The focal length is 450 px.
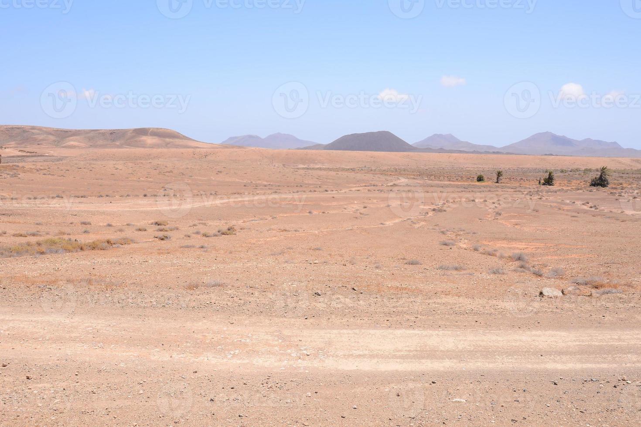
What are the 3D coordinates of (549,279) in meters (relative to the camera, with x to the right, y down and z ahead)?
(6.99, 2.03, 13.62)

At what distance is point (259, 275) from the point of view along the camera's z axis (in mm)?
13062

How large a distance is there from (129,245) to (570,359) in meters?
17.7

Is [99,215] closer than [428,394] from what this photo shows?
No

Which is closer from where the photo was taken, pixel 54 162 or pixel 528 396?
pixel 528 396

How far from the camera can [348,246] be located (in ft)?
66.6

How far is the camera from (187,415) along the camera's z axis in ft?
18.8

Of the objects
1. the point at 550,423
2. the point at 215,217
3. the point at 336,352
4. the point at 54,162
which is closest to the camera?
the point at 550,423

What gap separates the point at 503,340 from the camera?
27.0 ft

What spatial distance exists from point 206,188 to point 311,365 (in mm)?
46336

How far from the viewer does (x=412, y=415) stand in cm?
584

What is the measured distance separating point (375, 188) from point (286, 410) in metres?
52.3

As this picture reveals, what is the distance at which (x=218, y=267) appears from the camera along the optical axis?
14.3 metres

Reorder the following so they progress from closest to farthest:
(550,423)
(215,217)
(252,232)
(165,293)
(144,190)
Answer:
(550,423) → (165,293) → (252,232) → (215,217) → (144,190)

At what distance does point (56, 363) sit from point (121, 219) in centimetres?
2381

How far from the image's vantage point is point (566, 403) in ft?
20.0

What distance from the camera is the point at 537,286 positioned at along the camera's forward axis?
12445 millimetres

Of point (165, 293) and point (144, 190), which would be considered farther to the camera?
point (144, 190)

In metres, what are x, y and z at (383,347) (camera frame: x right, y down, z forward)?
(1.09, 2.35, 7.80)

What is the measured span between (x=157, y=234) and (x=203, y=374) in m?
18.1

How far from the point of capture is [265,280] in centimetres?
1247

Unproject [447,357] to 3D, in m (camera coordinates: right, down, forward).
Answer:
(2.13, 2.41, 7.50)

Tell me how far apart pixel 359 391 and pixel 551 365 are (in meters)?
3.27
